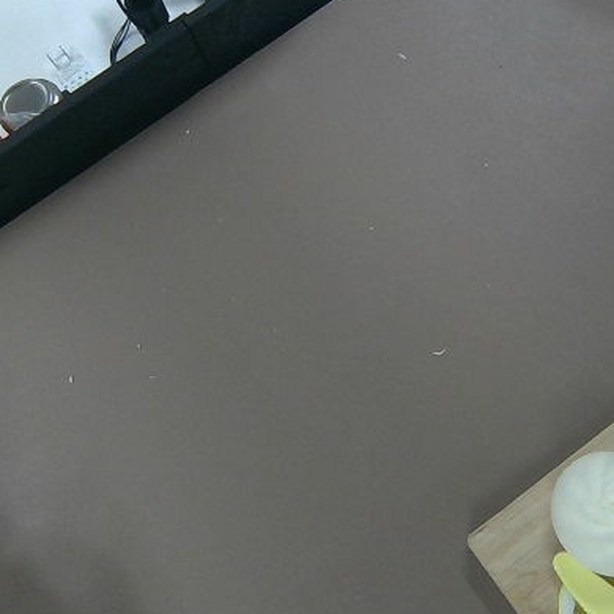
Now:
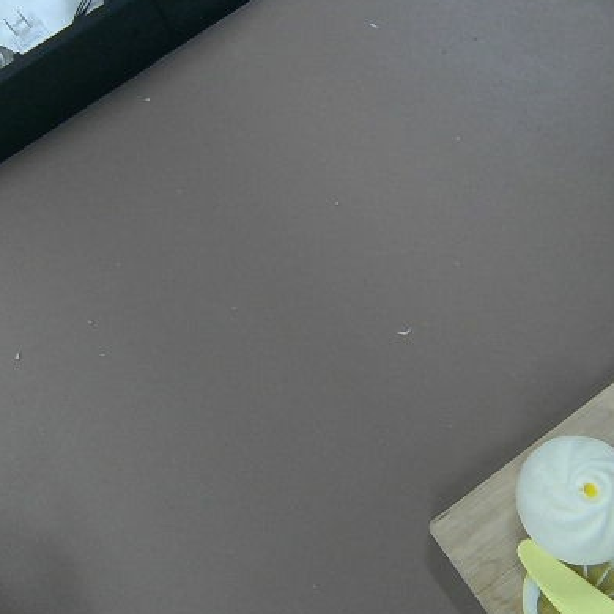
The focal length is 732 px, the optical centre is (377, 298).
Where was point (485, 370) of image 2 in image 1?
[518, 389]
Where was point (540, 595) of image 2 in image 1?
[576, 606]
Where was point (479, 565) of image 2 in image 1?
[516, 577]
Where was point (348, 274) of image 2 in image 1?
[384, 297]
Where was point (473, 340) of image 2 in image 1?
[505, 360]
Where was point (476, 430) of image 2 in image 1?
[510, 447]
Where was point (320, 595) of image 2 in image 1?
[364, 607]
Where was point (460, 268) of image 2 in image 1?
[491, 290]
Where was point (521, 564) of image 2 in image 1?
[557, 576]
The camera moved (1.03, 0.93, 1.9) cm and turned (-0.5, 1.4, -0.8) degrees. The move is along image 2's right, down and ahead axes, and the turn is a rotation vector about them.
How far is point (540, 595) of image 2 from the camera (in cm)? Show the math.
Same point in image 1: (576, 606)
Lens distortion: small
With the camera's turn undone = (576, 606) rotated by (0.5, -1.4, 0.8) degrees = (552, 599)
Shift in x = 552 − 540 = 12 px
Pixels from centre = 552 − 377 = 175 px
Depth = (focal length × move right − pixels from centre × move ahead) ÷ shift = (732 × 1.03 − 175 × 1.9) ÷ 12 = (753.96 − 332.5) ÷ 12 = 421.46 ÷ 12 = 35.1 cm
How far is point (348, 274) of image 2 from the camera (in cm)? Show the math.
Same point in image 1: (384, 297)
Lens distortion: small
With the camera's turn undone = (384, 297) rotated by (0.5, -1.4, 0.8) degrees = (366, 291)
Shift in x = 366 − 348 = 18 px
Pixels from centre = 366 − 377 = -11 px
Depth = (focal length × move right − pixels from centre × move ahead) ÷ shift = (732 × 1.03 − (-11) × 1.9) ÷ 18 = (753.96 − (-20.9)) ÷ 18 = 774.86 ÷ 18 = 43.0 cm
